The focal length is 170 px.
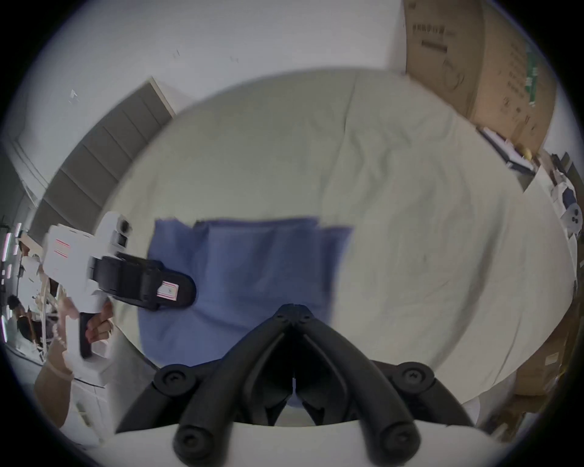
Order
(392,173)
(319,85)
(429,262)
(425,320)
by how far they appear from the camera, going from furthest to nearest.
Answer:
(319,85), (392,173), (429,262), (425,320)

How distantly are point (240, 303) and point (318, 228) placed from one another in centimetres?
12.2

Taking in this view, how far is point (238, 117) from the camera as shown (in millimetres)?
410

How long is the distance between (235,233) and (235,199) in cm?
6.1

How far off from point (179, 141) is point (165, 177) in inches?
7.81

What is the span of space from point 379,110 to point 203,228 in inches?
17.25

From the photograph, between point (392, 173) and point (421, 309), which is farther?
point (392, 173)

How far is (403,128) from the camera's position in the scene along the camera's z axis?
0.26 metres

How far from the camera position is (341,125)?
0.940 feet

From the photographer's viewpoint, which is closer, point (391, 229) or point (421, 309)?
point (421, 309)

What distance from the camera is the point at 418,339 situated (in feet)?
0.39

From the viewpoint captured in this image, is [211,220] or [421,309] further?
[211,220]

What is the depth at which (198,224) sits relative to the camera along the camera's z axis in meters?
0.24

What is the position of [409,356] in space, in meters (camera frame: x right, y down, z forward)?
(0.114, 0.118, 0.114)

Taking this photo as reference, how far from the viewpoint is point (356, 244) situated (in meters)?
0.18

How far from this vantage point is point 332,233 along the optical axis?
189 millimetres

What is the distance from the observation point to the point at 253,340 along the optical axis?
0.07 m

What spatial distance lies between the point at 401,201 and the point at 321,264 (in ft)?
0.44

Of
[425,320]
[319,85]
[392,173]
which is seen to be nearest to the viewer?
[425,320]

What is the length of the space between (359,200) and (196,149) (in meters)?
0.41

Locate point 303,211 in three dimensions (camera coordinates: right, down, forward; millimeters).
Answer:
(15, -28, 212)

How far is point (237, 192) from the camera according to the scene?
25.4 cm

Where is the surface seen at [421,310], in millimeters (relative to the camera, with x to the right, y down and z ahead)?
(132, 78, 132)
